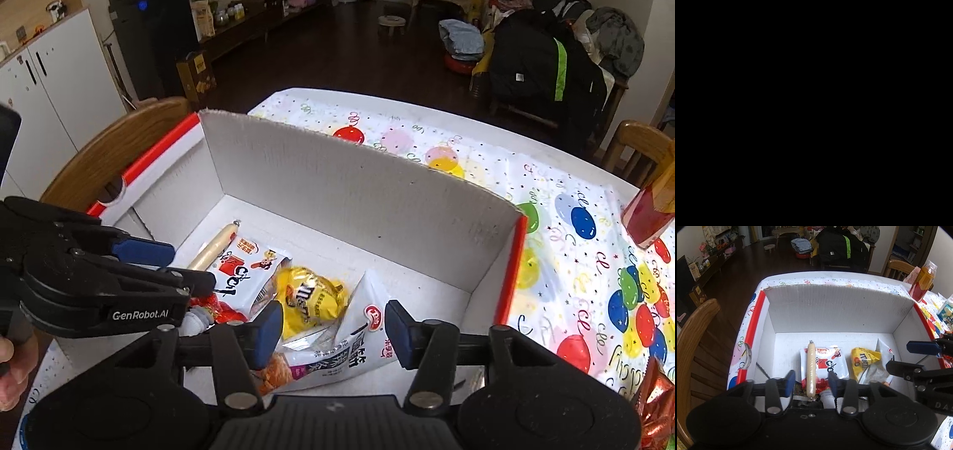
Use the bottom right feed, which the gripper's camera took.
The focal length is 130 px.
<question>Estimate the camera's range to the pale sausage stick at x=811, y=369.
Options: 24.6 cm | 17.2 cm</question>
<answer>17.2 cm</answer>
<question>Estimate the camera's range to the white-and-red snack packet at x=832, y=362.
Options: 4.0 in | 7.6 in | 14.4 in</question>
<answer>7.6 in</answer>
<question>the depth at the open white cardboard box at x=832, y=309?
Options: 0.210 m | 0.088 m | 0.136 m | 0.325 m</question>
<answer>0.210 m</answer>
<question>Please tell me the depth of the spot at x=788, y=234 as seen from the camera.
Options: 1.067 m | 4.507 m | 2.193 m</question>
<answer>2.193 m</answer>
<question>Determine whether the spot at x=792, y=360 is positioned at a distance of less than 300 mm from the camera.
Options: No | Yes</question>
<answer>Yes</answer>
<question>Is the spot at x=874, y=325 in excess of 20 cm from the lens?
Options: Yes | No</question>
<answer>Yes</answer>
